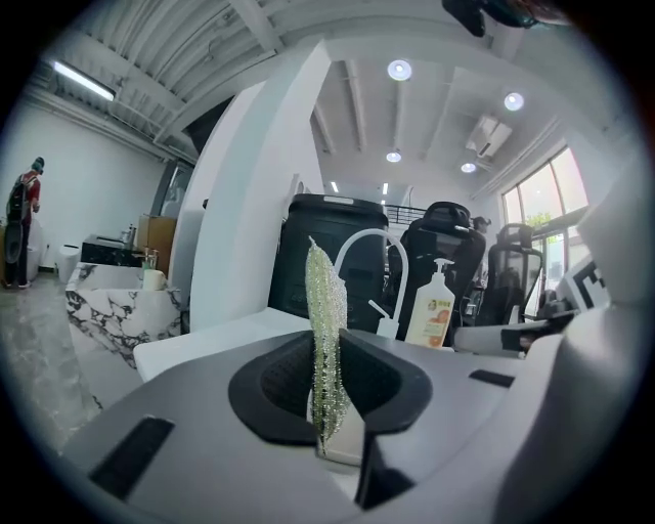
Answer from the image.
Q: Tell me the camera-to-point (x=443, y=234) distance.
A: 67.5cm
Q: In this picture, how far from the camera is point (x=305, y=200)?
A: 66.9cm
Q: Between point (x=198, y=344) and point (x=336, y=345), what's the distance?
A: 36.6cm
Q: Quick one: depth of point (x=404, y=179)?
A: 538.2cm
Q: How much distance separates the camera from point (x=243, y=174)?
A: 44.8cm
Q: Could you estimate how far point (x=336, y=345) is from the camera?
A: 9.6cm
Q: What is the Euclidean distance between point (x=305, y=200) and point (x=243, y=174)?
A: 29.1cm
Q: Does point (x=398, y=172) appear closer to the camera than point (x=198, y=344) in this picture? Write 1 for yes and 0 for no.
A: 0
